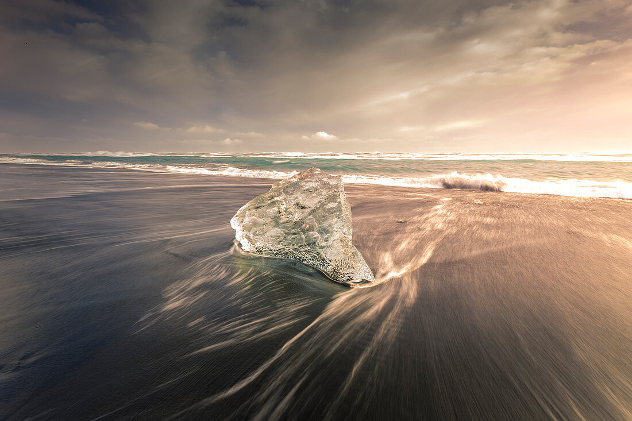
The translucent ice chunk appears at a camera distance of 137 centimeters.
